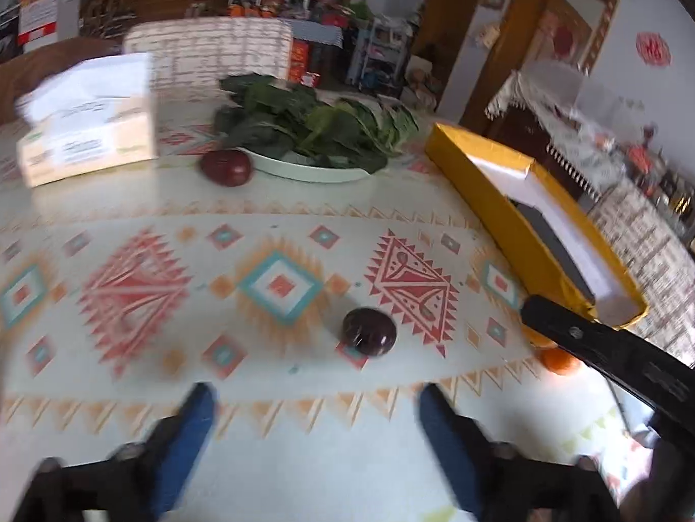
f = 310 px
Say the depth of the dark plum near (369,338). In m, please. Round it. ~0.16 metres
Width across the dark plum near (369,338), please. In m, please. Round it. ~0.03 metres
